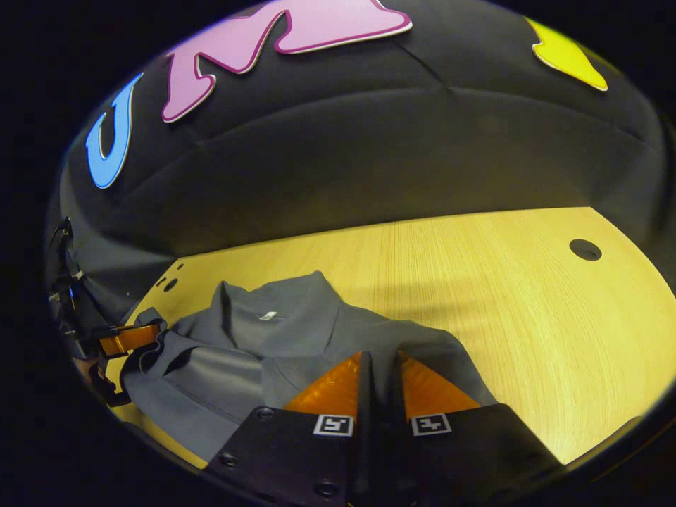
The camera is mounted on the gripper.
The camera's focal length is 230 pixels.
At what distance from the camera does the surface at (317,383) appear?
95 mm

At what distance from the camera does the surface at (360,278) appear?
278 mm

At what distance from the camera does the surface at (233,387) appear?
177 mm

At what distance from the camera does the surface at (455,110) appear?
183 mm

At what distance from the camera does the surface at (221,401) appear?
165 mm

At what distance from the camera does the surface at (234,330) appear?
252 mm

